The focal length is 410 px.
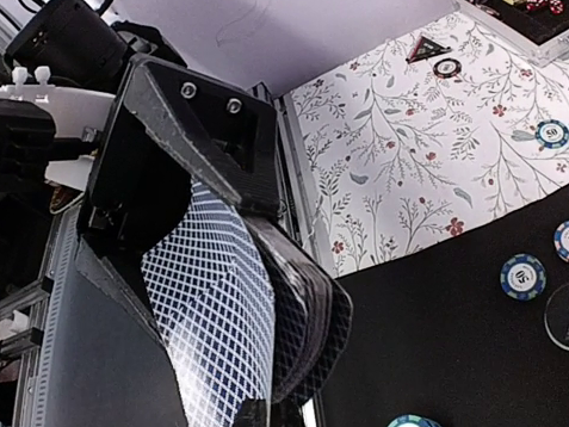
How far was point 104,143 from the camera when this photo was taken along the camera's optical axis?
162 mm

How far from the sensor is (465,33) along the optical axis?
52.0 cm

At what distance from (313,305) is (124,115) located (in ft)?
0.376

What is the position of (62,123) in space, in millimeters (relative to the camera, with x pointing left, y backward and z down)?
(98, -159, -40)

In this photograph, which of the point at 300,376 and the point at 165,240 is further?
the point at 165,240

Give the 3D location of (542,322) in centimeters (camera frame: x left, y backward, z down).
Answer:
(-22.0, -29.2, 9.3)

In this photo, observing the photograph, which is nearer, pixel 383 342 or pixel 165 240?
pixel 165 240

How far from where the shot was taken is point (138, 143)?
165mm

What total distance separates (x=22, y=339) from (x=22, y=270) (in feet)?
7.515

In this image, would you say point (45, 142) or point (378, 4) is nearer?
point (45, 142)

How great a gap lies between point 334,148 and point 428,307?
9.95 inches

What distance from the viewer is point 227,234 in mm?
120

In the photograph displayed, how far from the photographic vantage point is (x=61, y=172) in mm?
170

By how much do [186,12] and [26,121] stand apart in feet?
1.768

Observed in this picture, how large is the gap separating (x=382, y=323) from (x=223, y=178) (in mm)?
291

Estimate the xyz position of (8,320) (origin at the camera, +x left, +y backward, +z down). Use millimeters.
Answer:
(589, -714, 234)

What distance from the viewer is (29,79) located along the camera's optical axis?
148mm

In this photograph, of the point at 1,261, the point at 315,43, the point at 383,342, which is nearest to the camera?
the point at 383,342

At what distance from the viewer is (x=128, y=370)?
48.8 cm

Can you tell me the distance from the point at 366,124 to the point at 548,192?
9.88 inches

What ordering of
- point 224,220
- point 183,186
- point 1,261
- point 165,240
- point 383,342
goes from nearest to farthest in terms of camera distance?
point 224,220 < point 165,240 < point 183,186 < point 383,342 < point 1,261

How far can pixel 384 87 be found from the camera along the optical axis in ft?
1.775

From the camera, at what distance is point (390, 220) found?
42.7 cm
